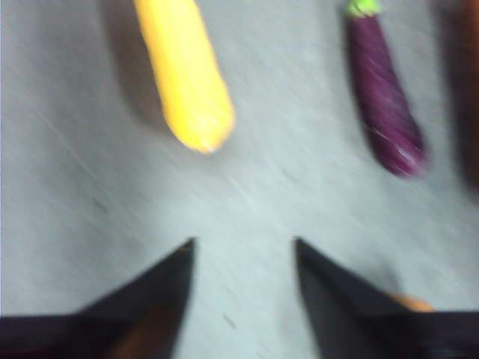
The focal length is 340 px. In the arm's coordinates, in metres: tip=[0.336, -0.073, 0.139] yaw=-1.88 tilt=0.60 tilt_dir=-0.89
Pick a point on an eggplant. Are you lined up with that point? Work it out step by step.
Eggplant: at (394, 136)
Spot straight below the gripper: (186, 238)
Error right in the image ≈ 0.170 m
Error up in the image ≈ 0.083 m
Image right, in the arm's axes = (cos(yaw), sin(yaw)) = (cos(-1.88), sin(-1.88)) = (-0.304, -0.953)
Image up, in the arm's axes = (-sin(yaw), cos(yaw)) = (0.953, -0.304)
Move = error right × image right + error up × image up = 0.170 × (-0.304, -0.953) + 0.083 × (0.953, -0.304) = (0.027, -0.187) m
New position = tip + move = (0.336, -0.073) + (0.027, -0.187) = (0.363, -0.260) m
Distance to move = √(0.027² + (-0.187)²) = 0.189 m
Lined up (within 0.02 m)? 0.189 ≥ 0.02, so no
